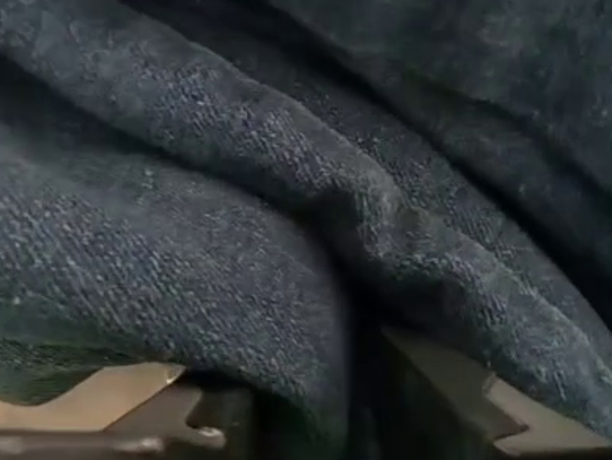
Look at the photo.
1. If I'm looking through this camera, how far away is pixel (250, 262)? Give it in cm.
Maybe 8.0 cm.
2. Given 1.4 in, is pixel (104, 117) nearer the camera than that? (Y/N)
N
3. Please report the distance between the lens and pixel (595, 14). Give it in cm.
Estimated at 9.2 cm.
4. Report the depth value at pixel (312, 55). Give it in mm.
I'd estimate 103 mm.
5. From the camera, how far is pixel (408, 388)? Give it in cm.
It's 7.9 cm away.
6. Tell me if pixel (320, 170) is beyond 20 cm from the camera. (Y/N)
N
